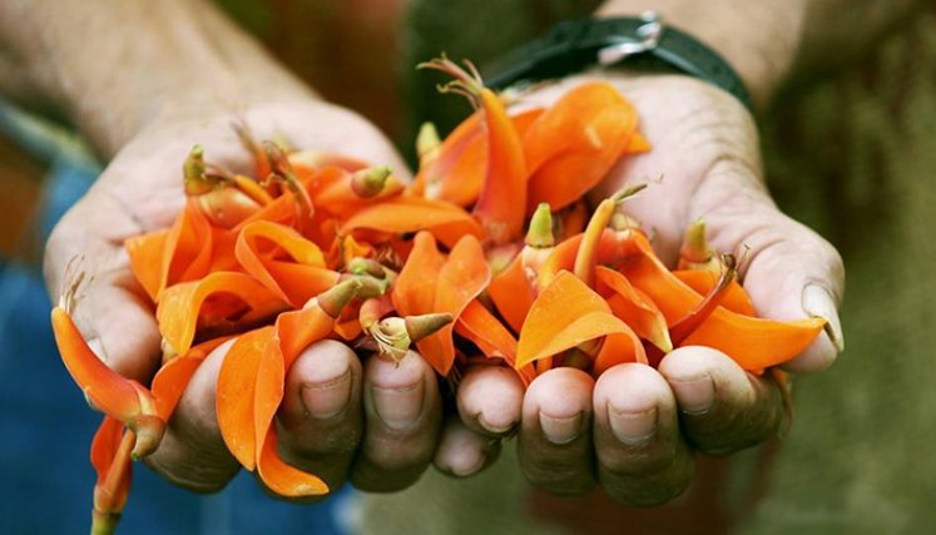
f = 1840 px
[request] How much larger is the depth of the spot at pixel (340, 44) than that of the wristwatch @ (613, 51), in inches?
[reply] 3.9 in.
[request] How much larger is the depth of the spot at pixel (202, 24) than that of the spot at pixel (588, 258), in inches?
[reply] 7.5 in.
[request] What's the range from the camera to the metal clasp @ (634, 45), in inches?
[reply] 21.2 in.
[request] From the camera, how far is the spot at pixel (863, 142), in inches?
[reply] 24.3 in.
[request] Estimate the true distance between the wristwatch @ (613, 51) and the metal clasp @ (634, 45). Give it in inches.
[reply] 0.3 in.
